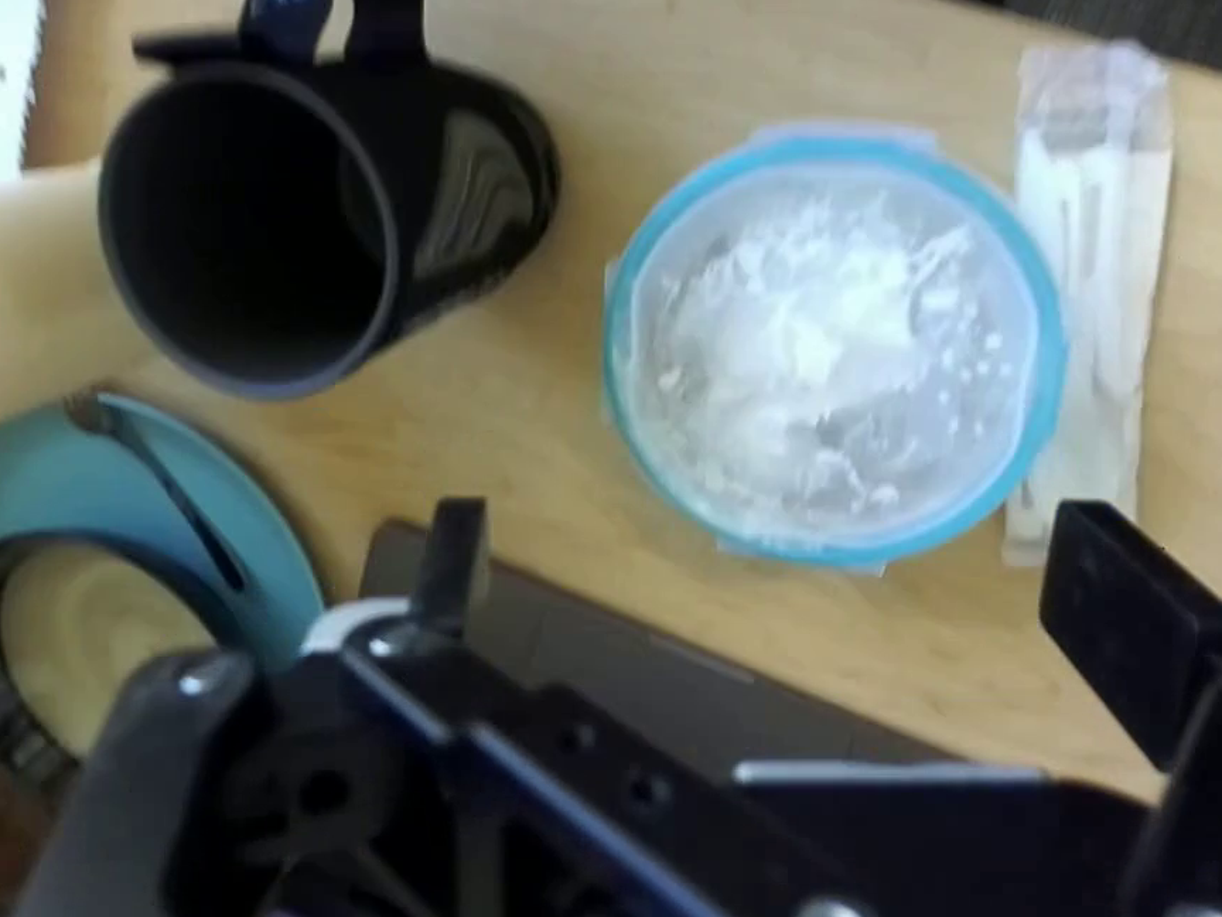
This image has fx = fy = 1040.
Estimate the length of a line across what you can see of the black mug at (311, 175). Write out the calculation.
True span ≈ 10.9 cm
Edges: (219, 31), (412, 332)
Span in the image = √((412 - 219)² + (332 - 31)²) = 358 px
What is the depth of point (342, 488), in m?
0.542
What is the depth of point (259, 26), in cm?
31.4
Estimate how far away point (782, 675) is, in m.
0.505
